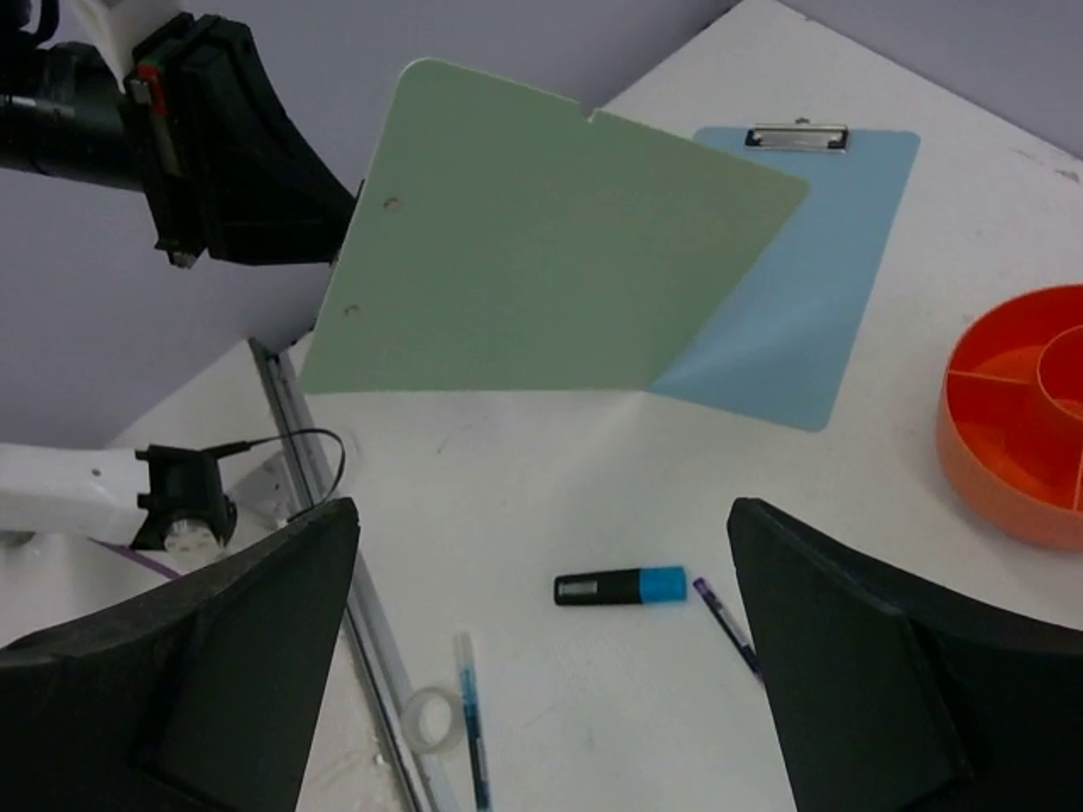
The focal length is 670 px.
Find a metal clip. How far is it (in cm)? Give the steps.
Pixel: (802, 136)
Edges: (749, 132), (848, 137)
Size in the image = √((848 - 749)² + (137 - 132)²) = 99 px
Actual size ≈ 9.5 cm
Distance from the camera = focal length · actual size / size in the image = 670 · 9.5 / 99 = 64.3 cm
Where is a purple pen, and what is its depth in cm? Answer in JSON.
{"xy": [701, 584], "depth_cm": 49.6}
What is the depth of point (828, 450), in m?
0.507
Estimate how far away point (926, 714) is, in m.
0.072
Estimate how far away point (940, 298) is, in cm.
52.4
